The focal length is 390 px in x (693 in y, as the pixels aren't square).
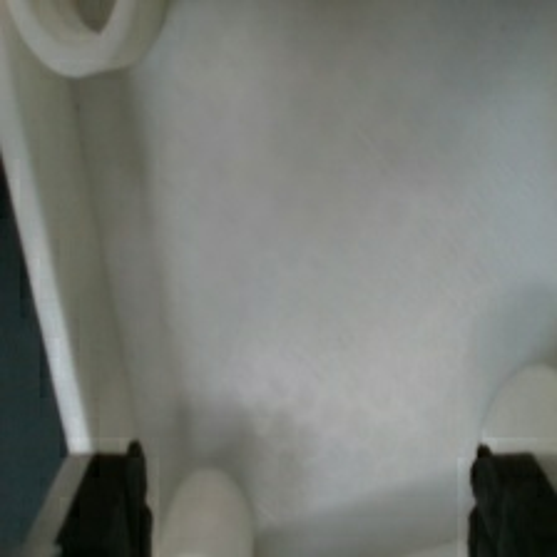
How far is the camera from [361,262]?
0.128 m

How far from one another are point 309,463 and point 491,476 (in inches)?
2.90

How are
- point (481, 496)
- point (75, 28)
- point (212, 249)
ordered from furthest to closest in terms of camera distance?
point (212, 249)
point (75, 28)
point (481, 496)

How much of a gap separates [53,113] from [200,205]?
0.043 m

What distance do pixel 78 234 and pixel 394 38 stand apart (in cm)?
9.8

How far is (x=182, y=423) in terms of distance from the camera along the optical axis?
0.459 ft

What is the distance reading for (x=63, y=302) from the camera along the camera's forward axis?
105 mm

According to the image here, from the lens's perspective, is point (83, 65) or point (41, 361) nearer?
point (83, 65)

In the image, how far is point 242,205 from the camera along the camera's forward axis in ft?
0.411

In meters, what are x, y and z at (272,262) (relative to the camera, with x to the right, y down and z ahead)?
(-0.003, -0.002, 0.129)

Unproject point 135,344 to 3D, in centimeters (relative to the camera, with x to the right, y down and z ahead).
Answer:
(-5.0, 1.4, 13.5)

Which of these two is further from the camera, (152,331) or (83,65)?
(152,331)

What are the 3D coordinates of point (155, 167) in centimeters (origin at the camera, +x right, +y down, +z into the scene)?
(-4.0, -1.9, 12.3)

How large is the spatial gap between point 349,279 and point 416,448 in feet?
0.145

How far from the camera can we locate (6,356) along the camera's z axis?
0.457 ft

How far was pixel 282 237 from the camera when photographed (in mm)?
127

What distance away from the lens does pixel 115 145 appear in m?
0.122

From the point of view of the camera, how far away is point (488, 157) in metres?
0.121

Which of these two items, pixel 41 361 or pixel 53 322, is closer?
pixel 53 322

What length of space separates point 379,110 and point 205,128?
0.053m

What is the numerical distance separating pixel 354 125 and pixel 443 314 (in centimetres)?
4.7

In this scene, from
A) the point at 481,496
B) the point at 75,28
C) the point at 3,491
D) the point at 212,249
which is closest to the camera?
the point at 481,496

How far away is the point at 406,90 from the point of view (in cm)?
11.8
